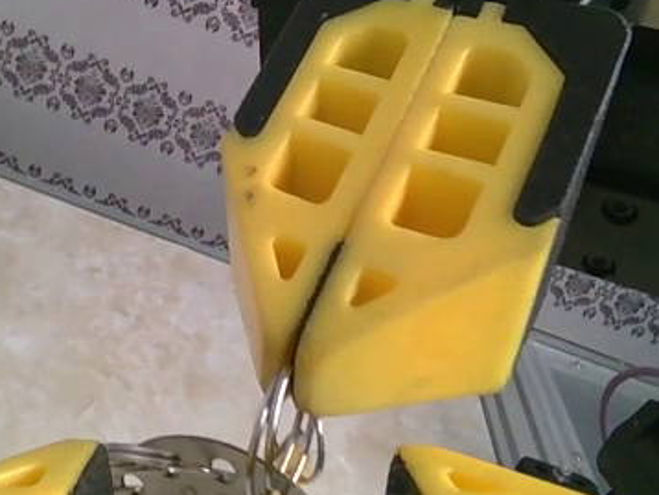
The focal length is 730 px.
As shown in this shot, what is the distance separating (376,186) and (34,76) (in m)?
0.647

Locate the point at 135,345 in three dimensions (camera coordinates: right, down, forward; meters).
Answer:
(-0.143, 0.072, 0.525)

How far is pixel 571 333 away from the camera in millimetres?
819

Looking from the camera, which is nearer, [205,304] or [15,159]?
[205,304]

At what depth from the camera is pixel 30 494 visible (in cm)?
7.4

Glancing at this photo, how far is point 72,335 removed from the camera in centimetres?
50.3

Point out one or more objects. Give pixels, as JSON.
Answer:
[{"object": "keyring", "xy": [264, 462]}]

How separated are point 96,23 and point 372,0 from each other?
0.585 metres

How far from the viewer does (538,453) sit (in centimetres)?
63.2

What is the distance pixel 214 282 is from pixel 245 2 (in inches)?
9.83

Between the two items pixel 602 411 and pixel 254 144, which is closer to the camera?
pixel 254 144

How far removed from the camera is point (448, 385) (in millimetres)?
110

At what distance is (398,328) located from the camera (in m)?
0.097

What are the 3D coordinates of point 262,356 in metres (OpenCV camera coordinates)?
(-0.009, 0.015, 0.101)

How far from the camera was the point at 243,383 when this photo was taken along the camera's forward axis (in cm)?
54.4

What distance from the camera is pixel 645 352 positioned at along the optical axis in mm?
832

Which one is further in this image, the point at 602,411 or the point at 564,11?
the point at 602,411

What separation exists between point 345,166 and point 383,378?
0.103ft
